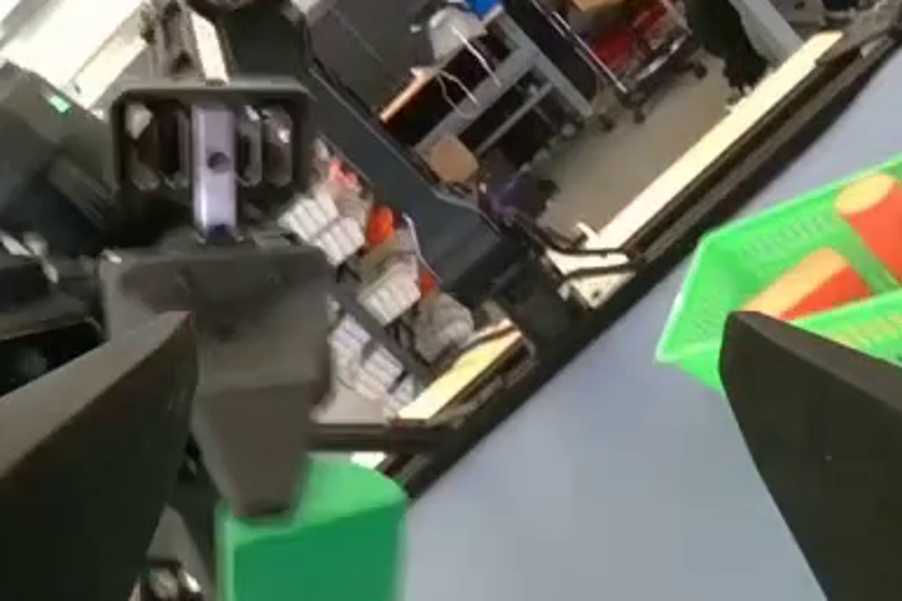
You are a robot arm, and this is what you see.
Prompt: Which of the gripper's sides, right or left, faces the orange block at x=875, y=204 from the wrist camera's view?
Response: right

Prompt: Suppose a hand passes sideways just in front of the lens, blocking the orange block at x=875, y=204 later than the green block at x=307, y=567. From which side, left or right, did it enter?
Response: left

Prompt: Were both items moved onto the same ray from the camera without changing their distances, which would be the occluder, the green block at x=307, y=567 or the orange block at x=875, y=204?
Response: the green block

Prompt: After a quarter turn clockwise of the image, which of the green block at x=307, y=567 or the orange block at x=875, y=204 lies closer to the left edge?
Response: the green block

